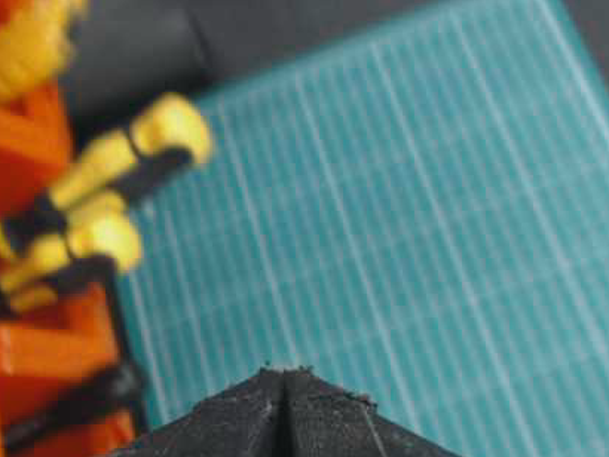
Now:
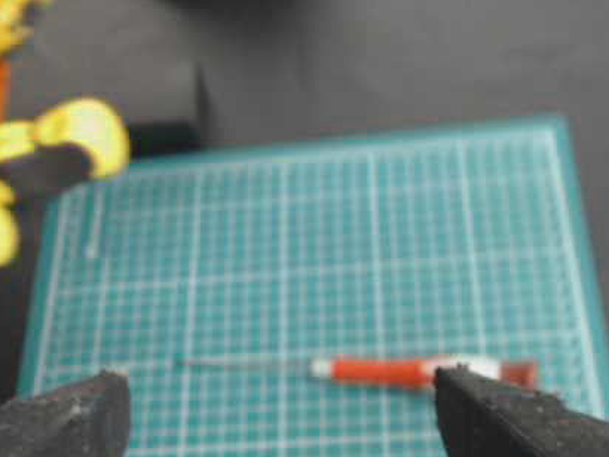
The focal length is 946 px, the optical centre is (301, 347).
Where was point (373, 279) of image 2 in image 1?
[413, 165]
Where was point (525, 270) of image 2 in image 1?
[546, 118]
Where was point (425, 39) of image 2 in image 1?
out of view
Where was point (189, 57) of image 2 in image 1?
out of view
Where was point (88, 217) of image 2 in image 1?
hidden
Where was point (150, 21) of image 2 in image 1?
out of view
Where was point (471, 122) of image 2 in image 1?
out of view
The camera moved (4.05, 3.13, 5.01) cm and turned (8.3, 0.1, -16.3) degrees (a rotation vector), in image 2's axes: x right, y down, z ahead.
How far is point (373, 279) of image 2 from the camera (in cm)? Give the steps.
Match in image 1: (413, 165)
Lens distortion: small
With the camera's turn undone = (413, 165) rotated by (-8.3, -0.1, 16.3) degrees = (436, 340)
Disparity in x = 436 - 373 = 63 px
Pixels from centre = 436 - 301 = 135 px
Depth = (focal length * move right - pixels from centre * move ahead) / disparity = (946 * 4.05 - 135 * 5.01) / 63 = (3831.3 - 676.35) / 63 = 3154.95 / 63 = 50.1 cm
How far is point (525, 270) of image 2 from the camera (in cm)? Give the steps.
Match in image 1: (546, 118)
Lens distortion: small
With the camera's turn undone = (546, 118) rotated by (-8.3, -0.1, 16.3) degrees = (574, 333)
Disparity in y = 333 - 270 = 63 px
Pixels from centre = 333 - 347 = -14 px
Depth = (focal length * move down - pixels from centre * move ahead) / disparity = (946 * 3.13 - (-14) * 5.01) / 63 = (2960.98 - (-70.14)) / 63 = 3031.12 / 63 = 48.1 cm
